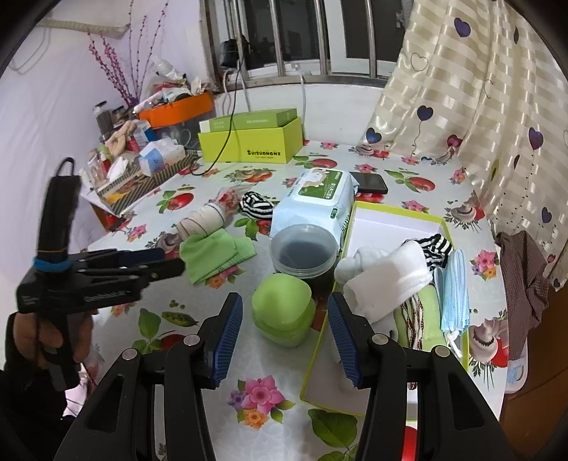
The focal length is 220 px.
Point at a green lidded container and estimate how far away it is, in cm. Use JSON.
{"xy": [284, 309], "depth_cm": 17.3}
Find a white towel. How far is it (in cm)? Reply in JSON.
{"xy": [387, 280], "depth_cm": 16.9}
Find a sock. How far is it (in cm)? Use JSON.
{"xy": [256, 207], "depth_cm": 35.0}
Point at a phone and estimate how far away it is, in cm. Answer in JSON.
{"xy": [369, 183], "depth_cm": 40.8}
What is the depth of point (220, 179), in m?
0.496
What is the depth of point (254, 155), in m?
0.537
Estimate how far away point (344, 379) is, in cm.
15.4
